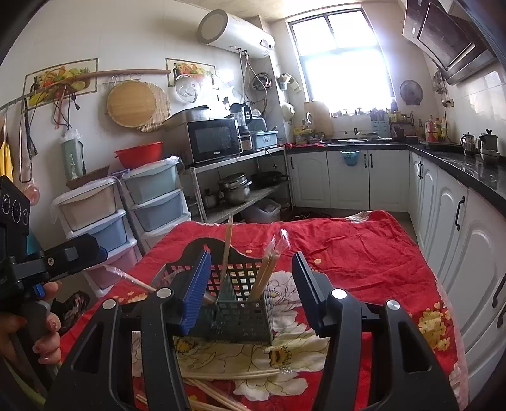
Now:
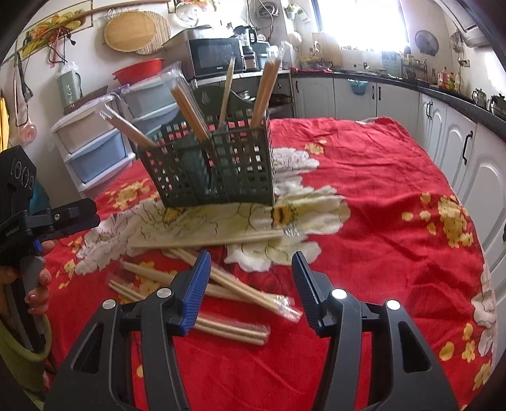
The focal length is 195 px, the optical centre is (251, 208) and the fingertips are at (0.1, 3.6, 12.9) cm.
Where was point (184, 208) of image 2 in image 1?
[195, 342]
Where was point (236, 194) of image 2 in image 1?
[239, 335]
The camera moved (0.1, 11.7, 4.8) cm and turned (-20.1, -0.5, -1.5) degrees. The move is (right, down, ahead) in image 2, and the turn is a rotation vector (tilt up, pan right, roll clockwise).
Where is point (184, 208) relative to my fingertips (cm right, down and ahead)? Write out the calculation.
Same point in image 1: (195, 342)
Lens distortion: too large to triangulate
Estimated depth ≈ 26.5 cm
Right of the camera ≈ -9.4 cm
Down from the camera ≈ 0.1 cm
From the fingertips = (right, down, depth) − fingertips = (-9.4, 0.1, 26.5) − (0.1, 3.6, 12.9) = (-9.5, -3.5, 13.6) cm
Between the fingers? no
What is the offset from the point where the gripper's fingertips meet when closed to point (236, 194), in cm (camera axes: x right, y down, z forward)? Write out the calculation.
Same point in image 1: (239, 335)
Lens distortion: too large to triangulate
Estimated depth ≈ 25.4 cm
Right of the camera = (x − centre x) × depth ÷ focal length = (236 − 251) × 25.4 ÷ 195 = -2.0 cm
Down from the camera = (y − centre y) × depth ÷ focal length = (194 − 208) × 25.4 ÷ 195 = -1.8 cm
From the fingertips = (right, down, depth) − fingertips = (-2.0, -1.8, 25.4) − (0.1, 3.6, 12.9) = (-2.1, -5.4, 12.5) cm
Between the fingers? no
